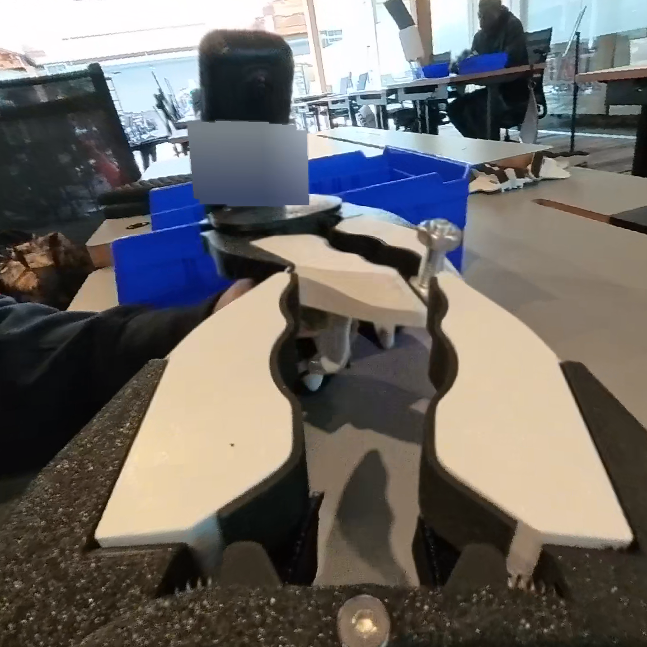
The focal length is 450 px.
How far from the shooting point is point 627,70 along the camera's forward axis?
5.405ft

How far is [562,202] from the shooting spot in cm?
55.6

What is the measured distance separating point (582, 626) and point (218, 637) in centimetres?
3.9

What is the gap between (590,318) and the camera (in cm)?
31.2

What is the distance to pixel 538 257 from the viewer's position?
419mm

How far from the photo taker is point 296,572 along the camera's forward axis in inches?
7.42

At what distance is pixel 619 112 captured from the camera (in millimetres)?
4480

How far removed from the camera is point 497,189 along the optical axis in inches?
24.92

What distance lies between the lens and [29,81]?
1.307 metres

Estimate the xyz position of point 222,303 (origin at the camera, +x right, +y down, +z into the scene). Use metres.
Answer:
(-0.053, -0.011, 0.248)

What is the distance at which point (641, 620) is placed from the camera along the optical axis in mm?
50

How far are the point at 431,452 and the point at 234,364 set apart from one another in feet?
0.141

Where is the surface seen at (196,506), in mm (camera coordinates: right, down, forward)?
(-18, 26, 67)

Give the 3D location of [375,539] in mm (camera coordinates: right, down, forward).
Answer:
(23, 93, 194)

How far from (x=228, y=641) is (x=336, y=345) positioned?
0.143m
